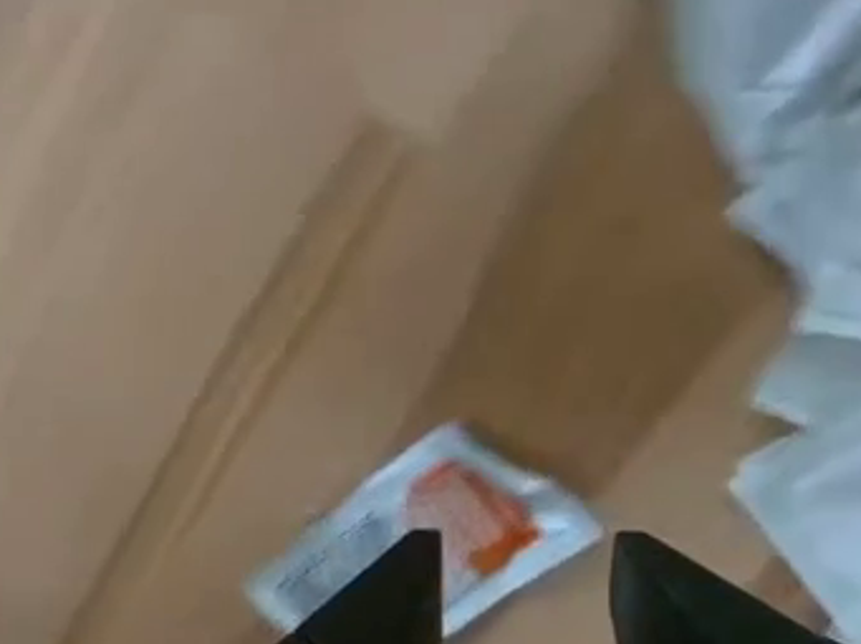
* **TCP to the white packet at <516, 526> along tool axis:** 0.04m
